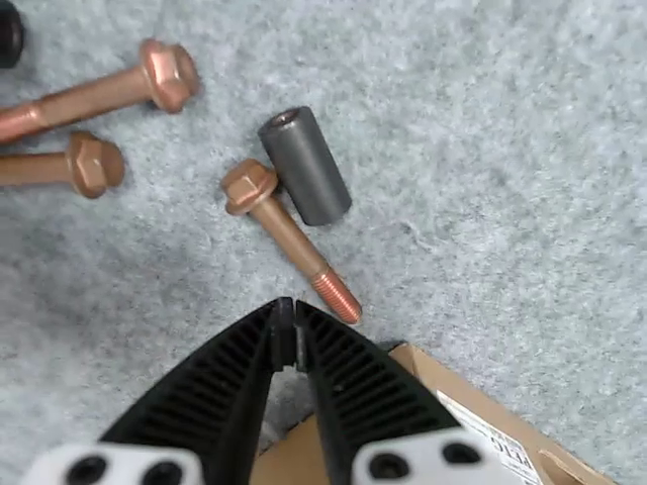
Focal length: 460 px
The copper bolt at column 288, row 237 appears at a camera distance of 159 mm.
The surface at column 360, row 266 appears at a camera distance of 180 mm.
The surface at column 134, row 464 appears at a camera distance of 73 mm.
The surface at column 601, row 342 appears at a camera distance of 203 mm.
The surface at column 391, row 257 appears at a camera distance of 179 mm.
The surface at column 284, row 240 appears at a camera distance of 159 mm.
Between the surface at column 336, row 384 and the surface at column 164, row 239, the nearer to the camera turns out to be the surface at column 336, row 384.
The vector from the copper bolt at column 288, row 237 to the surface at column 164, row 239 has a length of 48 mm.
